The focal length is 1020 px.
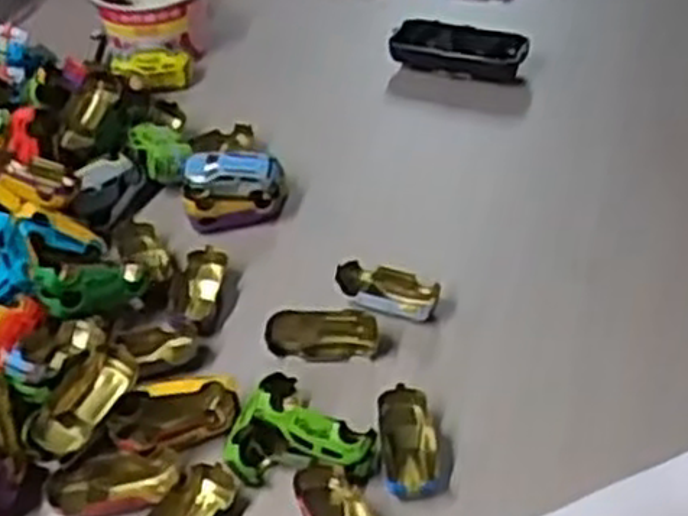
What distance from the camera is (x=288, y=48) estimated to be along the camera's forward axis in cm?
89.5

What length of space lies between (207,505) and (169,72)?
1.362 ft

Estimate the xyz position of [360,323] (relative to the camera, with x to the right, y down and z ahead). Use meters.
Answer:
(0.010, 0.038, 0.599)

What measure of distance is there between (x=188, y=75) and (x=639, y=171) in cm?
36.4

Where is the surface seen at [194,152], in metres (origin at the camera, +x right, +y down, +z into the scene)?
(-0.103, -0.073, 0.714)

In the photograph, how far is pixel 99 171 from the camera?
68.7cm

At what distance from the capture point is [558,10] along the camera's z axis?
848 millimetres

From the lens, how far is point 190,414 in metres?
0.56

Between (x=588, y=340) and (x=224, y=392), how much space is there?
23.4 cm

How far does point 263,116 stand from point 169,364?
9.34 inches

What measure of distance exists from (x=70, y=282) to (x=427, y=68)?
0.34 meters

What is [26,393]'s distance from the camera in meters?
0.54

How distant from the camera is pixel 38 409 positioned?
541mm

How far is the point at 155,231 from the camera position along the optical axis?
68.4cm

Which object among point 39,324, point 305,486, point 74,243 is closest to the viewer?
point 305,486

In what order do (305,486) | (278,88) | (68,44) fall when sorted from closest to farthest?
(305,486)
(278,88)
(68,44)

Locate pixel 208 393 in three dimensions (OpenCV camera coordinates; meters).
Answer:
(-0.073, 0.074, 0.556)

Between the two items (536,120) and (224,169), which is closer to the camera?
(224,169)

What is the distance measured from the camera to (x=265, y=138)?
0.76 metres

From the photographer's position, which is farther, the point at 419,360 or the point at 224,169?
the point at 224,169

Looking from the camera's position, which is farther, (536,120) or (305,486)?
(536,120)

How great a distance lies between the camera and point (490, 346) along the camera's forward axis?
2.006 feet

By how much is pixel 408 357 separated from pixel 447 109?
263 millimetres
